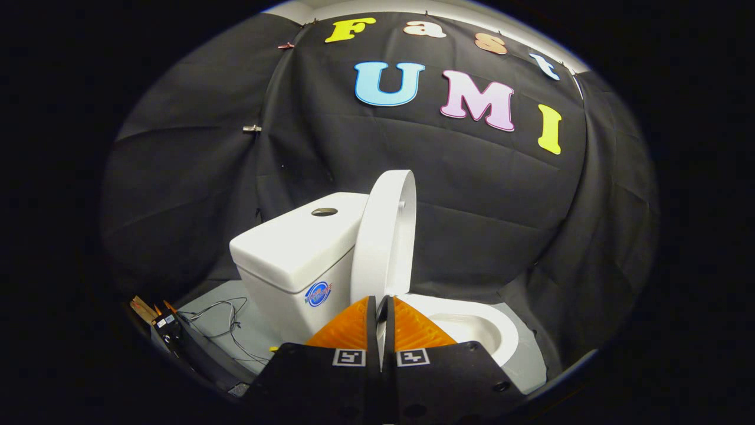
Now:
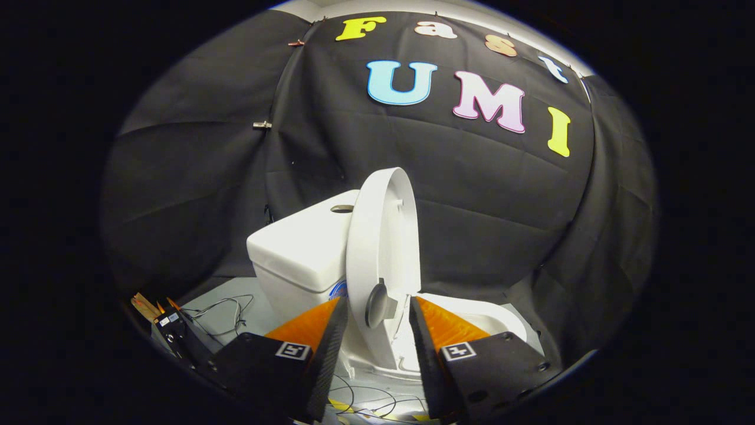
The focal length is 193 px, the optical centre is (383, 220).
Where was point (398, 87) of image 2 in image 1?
[385, 88]
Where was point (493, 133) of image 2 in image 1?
[482, 132]
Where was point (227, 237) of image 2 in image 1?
[220, 241]
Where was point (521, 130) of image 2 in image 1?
[510, 128]
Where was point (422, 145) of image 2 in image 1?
[409, 146]
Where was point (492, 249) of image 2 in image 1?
[483, 249]
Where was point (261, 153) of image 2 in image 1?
[251, 156]
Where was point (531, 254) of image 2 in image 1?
[523, 253]
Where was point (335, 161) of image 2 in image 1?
[324, 163]
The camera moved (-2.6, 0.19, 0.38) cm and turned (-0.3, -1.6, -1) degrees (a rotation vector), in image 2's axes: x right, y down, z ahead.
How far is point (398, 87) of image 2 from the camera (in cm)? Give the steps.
In image 1: (385, 88)
Lens distortion: too large to triangulate
Depth by eye ~ 66.5 cm
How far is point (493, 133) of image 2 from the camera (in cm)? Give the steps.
In image 1: (482, 132)
Lens distortion: too large to triangulate
Depth by eye ~ 67.5 cm
